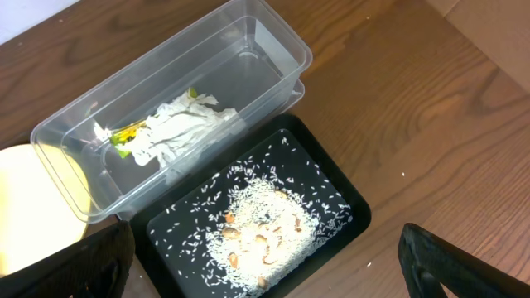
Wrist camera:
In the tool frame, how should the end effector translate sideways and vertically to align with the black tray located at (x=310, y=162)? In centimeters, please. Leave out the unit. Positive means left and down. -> -6.8, 11.4
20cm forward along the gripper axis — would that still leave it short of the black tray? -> yes
